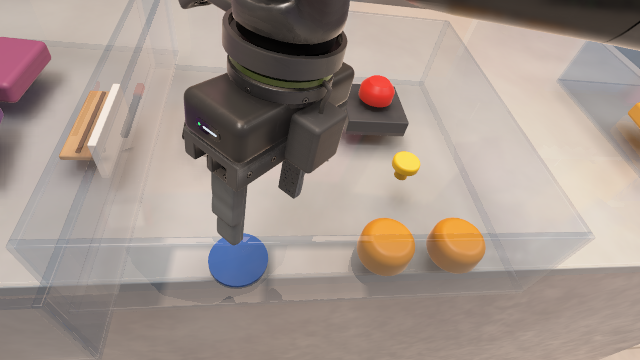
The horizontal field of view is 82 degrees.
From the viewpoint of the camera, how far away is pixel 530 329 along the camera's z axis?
0.750 m

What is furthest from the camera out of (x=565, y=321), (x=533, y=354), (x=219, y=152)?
(x=533, y=354)

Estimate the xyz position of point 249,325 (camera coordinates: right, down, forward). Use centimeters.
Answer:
(-10.8, 22.2, 56.0)

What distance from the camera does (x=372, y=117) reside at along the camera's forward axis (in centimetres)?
58.3

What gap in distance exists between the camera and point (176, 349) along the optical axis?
60.9 cm

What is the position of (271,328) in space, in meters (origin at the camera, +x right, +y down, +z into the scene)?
(-0.077, 0.235, 0.580)

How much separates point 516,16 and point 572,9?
0.017 meters

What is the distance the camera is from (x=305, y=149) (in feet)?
0.720

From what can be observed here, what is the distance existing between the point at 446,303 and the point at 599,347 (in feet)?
2.286

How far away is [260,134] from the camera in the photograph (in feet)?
0.649

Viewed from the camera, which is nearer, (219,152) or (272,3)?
(272,3)

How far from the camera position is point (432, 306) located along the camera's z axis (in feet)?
1.909

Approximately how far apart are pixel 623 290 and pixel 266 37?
0.744 meters

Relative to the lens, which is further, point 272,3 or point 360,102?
point 360,102

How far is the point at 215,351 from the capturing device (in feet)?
2.098

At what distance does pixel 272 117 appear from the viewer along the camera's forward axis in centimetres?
19.9

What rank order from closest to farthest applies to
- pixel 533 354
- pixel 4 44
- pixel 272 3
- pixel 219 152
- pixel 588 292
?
pixel 272 3
pixel 219 152
pixel 4 44
pixel 588 292
pixel 533 354

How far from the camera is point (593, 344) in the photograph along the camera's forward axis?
92.3 centimetres

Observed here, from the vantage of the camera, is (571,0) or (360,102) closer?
(571,0)

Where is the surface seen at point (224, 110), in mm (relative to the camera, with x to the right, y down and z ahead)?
(-49, -36, 190)

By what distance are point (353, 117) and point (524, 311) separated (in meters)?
0.462

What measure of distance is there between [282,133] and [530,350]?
97.6 cm

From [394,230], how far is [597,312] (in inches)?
22.31
